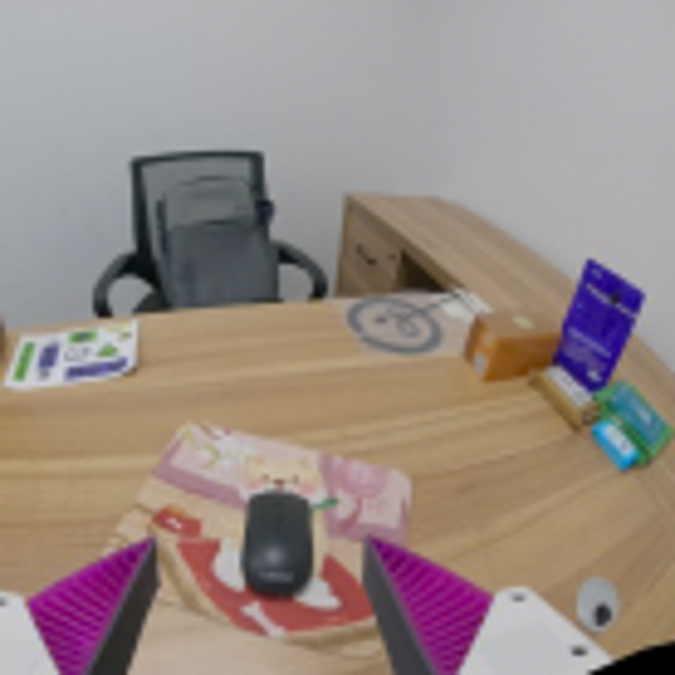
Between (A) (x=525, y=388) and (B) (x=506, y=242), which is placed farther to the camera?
(B) (x=506, y=242)

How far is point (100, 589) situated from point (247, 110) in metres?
1.70

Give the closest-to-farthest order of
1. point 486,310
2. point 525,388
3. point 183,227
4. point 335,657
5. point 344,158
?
1. point 335,657
2. point 525,388
3. point 486,310
4. point 183,227
5. point 344,158

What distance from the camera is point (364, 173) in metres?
1.76

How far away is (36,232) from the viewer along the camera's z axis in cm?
139.0

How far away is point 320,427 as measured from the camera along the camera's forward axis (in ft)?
1.57

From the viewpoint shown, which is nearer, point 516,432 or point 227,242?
point 516,432

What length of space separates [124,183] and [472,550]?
5.426 ft

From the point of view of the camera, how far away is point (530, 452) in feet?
1.63

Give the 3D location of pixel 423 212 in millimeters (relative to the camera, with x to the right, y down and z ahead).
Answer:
(296, -420, 1383)

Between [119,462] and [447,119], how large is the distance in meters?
1.71

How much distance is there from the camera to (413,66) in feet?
5.12

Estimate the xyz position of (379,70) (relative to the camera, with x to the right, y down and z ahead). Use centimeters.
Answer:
(22.3, -112.4, 153.9)

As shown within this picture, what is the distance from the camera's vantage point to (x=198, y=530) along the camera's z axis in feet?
1.11

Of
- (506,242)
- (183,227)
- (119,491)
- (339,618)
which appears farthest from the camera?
(506,242)

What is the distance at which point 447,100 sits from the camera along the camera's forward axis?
1.51 metres

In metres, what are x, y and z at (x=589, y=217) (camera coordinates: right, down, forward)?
(0.732, -0.356, 1.025)

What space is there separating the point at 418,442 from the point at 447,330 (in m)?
0.28

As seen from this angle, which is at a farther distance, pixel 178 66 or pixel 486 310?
pixel 178 66

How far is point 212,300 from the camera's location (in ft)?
3.65

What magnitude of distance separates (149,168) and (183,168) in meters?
0.11

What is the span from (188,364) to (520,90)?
133.5 centimetres

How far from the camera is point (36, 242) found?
1.41m
